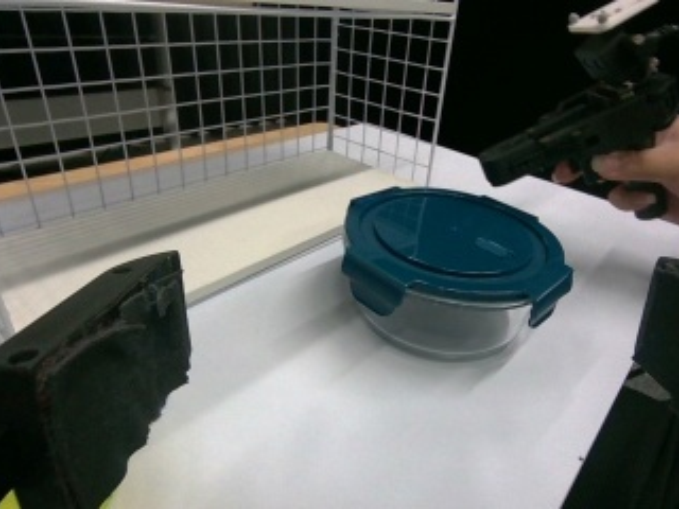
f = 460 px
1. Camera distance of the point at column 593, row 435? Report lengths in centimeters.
It's about 25.0 centimeters away.
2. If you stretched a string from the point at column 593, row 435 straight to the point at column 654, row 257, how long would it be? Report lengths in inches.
Around 10.7 inches.
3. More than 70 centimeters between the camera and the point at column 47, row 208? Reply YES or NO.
NO
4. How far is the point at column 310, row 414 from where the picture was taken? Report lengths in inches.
Close to 10.1 inches.
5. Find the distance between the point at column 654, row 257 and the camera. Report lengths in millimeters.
Looks like 437 millimeters.
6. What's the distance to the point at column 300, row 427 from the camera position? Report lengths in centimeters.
About 24.9 centimeters.
